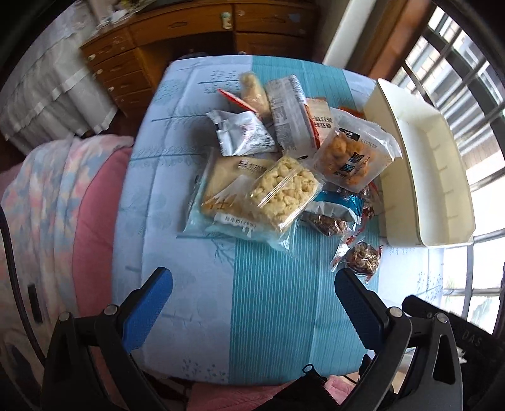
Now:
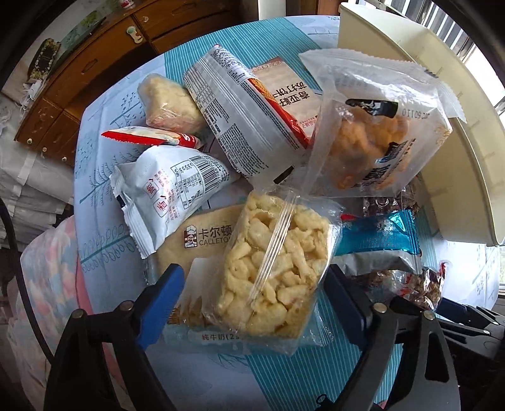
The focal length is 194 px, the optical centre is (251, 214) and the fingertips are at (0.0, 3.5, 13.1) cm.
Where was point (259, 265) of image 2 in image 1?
[279, 182]
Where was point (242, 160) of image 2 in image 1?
[284, 141]
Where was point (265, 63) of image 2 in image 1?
[315, 98]
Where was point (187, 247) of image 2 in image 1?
[239, 168]
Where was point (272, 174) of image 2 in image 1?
[297, 154]
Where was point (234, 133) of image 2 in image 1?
[285, 127]
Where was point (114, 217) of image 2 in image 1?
[183, 140]
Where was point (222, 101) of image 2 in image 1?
[285, 109]
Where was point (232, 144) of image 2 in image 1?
[283, 131]
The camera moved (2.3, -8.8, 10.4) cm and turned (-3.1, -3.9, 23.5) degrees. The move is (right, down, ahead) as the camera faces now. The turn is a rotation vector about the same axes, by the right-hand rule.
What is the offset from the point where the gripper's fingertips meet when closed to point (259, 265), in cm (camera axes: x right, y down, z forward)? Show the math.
Same point in image 1: (279, 182)
Lens distortion: small
Corrected for the turn = (279, 182) rotated by (3.1, 3.9, -23.5) degrees = (275, 160)
Disparity in y = 160 - 265 = -105 px
Pixels from centre = 160 - 214 = -54 px
Depth = (focal length * move down - pixels from centre * move ahead) / disparity = (194 * (-8.8) - (-54) * 10.4) / (-105) = (-1707.2 - (-561.6)) / (-105) = -1145.6 / (-105) = 10.9 cm
Right of the camera = (x - centre x) * depth / focal length = (259 - 251) * 10.9 / 194 = 0.4 cm
Down from the camera = (y - centre y) * depth / focal length = (265 - 214) * 10.9 / 194 = 2.9 cm
Offset = (right, down, depth) - fingertips = (0.4, 2.9, 10.9) - (0.0, 3.5, 13.1) = (0.4, -0.6, -2.2) cm
Would closing now pinch that exact spot? maybe
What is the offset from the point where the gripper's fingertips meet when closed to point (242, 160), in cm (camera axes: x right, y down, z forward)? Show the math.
Same point in image 1: (284, 141)
Lens distortion: too large to triangulate
Depth by eye: about 14.0 cm
Right of the camera = (x - centre x) * depth / focal length = (242 - 251) * 14.0 / 194 = -0.6 cm
Down from the camera = (y - centre y) * depth / focal length = (160 - 214) * 14.0 / 194 = -3.9 cm
Offset = (right, down, depth) - fingertips = (-0.6, -3.9, 14.0) - (0.0, 3.5, 13.1) = (-0.6, -7.4, 0.9) cm
Would closing now pinch that exact spot? no
